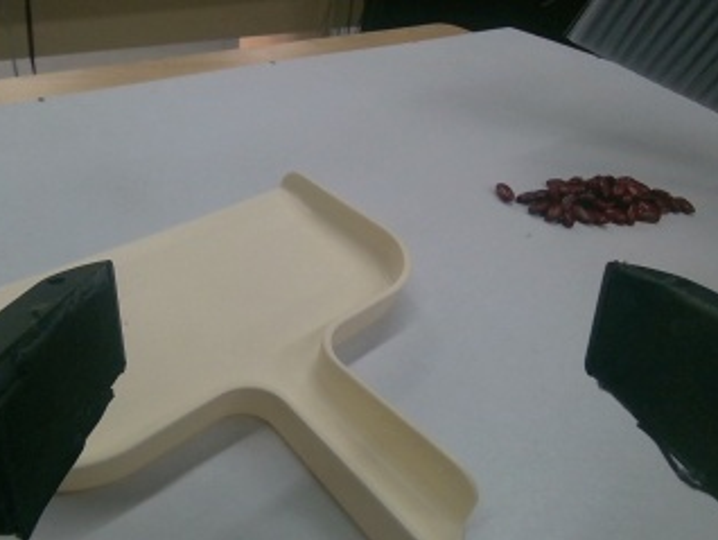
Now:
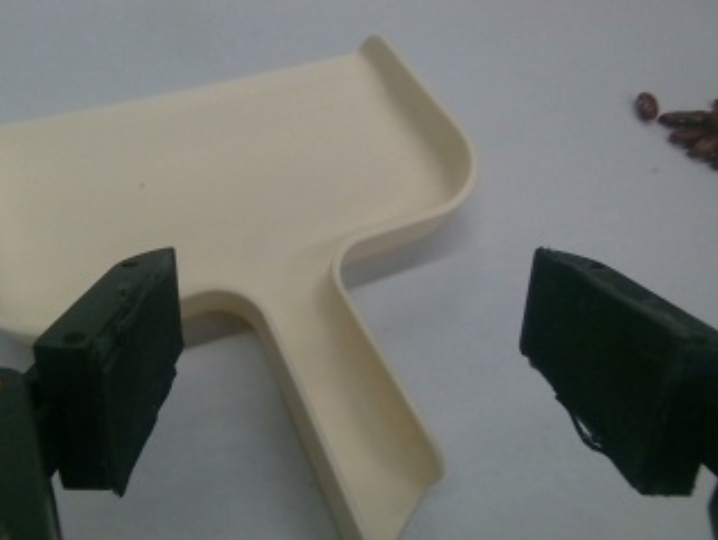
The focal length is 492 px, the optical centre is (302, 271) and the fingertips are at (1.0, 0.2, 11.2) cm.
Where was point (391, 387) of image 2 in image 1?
[411, 435]
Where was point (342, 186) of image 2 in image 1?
[303, 288]
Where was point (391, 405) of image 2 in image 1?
[415, 452]
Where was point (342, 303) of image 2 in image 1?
[344, 376]
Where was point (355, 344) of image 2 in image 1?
[366, 410]
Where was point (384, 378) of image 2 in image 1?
[403, 429]
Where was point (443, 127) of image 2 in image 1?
[370, 228]
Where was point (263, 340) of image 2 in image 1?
[280, 430]
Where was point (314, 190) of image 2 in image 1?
[282, 295]
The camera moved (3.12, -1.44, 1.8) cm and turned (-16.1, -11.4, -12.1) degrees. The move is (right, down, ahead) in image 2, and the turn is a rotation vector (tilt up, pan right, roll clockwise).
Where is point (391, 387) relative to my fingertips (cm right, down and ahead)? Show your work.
In image 1: (411, 435)
Lens distortion: small
Corrected for the turn = (411, 435) rotated by (16.1, 11.4, 12.1) degrees = (486, 326)
Parallax in x = 486 - 391 = 95 px
Pixels from centre = 486 - 302 = 184 px
Depth = (focal length * move right - pixels from centre * move ahead) / parallax = (492 * 3.12 - 184 * 1.8) / 95 = (1535.04 - 331.2) / 95 = 1203.84 / 95 = 12.7 cm
Right of the camera = (x - centre x) * depth / focal length = (391 - 302) * 12.7 / 492 = 2.3 cm
Down from the camera = (y - centre y) * depth / focal length = (387 - 271) * 12.7 / 492 = 3.0 cm
Offset = (right, down, depth) - fingertips = (2.3, 3.0, 12.7) - (1.0, 0.2, 11.2) = (1.3, 2.8, 1.5) cm
Between the fingers? no
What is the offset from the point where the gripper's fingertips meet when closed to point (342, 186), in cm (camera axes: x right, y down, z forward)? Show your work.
In image 1: (303, 288)
Lens distortion: small
Corrected for the turn = (303, 288) rotated by (16.1, 11.4, 12.1) degrees = (415, 157)
Parallax in x = 415 - 342 = 73 px
Pixels from centre = 415 - 302 = 113 px
Depth = (focal length * move right - pixels from centre * move ahead) / parallax = (492 * 3.12 - 113 * 1.8) / 73 = (1535.04 - 203.4) / 73 = 1331.64 / 73 = 18.2 cm
Right of the camera = (x - centre x) * depth / focal length = (342 - 302) * 18.2 / 492 = 1.5 cm
Down from the camera = (y - centre y) * depth / focal length = (186 - 271) * 18.2 / 492 = -3.1 cm
Offset = (right, down, depth) - fingertips = (1.5, -3.1, 18.2) - (1.0, 0.2, 11.2) = (0.5, -3.3, 7.0) cm
Between the fingers? no
